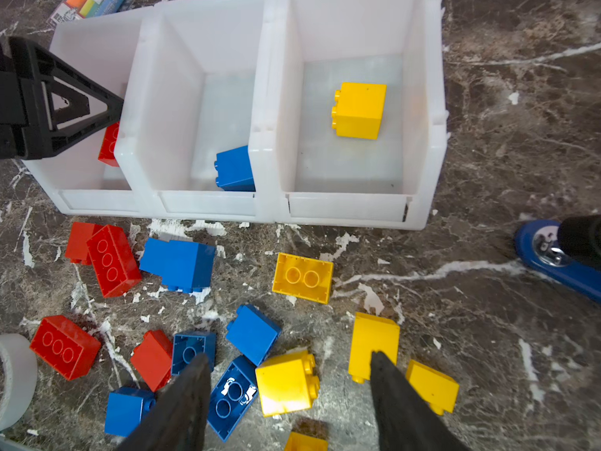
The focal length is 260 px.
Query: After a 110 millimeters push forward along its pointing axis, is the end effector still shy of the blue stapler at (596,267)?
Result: No
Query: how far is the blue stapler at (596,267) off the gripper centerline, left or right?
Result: Right: 19 centimeters
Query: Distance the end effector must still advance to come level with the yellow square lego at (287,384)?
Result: About 6 centimeters
